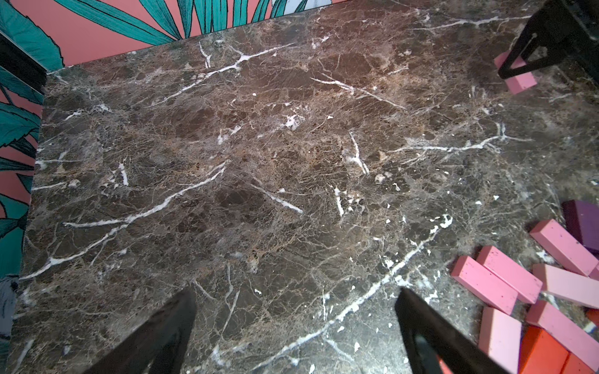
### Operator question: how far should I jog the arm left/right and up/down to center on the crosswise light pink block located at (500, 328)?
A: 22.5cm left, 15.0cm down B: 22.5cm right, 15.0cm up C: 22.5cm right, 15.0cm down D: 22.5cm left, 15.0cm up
C

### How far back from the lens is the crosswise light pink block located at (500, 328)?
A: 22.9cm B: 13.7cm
A

